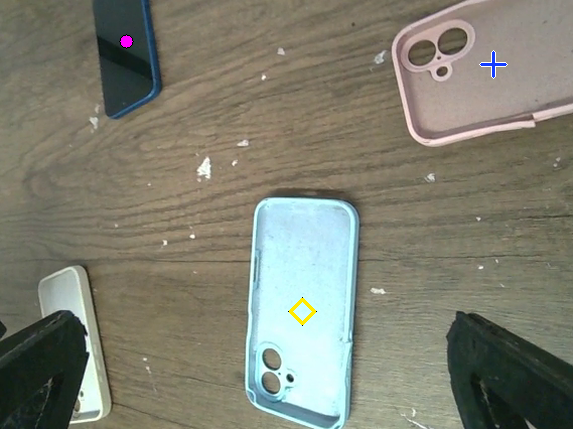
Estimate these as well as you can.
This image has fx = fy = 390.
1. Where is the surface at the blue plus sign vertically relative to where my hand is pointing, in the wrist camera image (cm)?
up 4.5 centimeters
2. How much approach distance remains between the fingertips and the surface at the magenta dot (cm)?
about 33.7 centimeters
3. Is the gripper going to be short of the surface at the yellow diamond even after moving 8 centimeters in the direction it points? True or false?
true
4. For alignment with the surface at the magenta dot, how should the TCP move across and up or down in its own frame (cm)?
left 13.7 centimeters / up 4.6 centimeters
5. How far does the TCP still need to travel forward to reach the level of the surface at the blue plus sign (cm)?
about 16.0 centimeters
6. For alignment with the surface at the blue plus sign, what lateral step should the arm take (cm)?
right 12.8 centimeters
